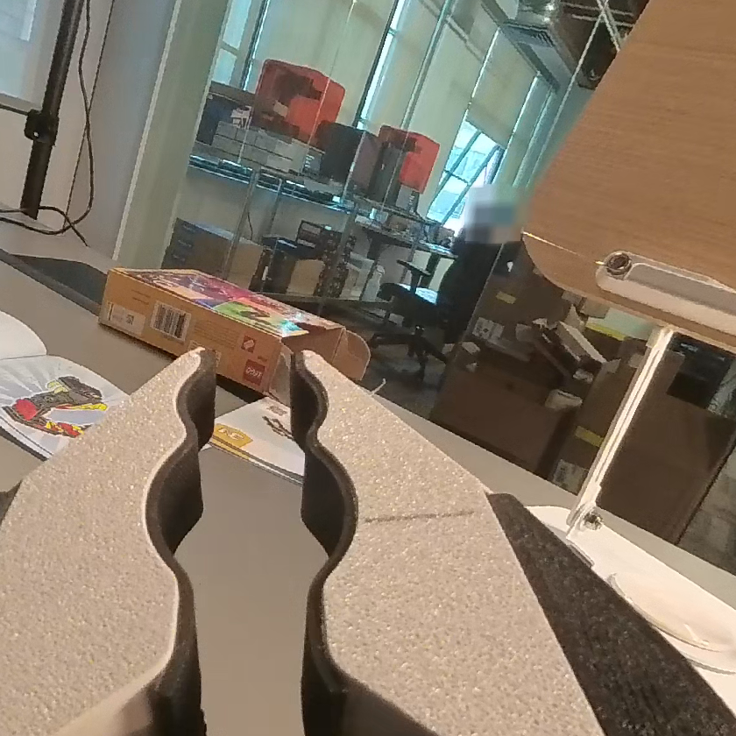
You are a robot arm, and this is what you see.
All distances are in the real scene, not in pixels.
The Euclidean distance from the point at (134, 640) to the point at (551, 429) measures 291.1 cm.
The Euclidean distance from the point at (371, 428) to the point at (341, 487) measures 1.5 cm.
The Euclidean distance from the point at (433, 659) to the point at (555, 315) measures 415.4 cm.
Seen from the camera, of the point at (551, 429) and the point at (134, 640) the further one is the point at (551, 429).
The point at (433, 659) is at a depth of 7.3 cm.
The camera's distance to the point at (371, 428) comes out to 11.0 cm.
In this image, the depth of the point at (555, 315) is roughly 410.2 cm.
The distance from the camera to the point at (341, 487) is 9.7 cm.
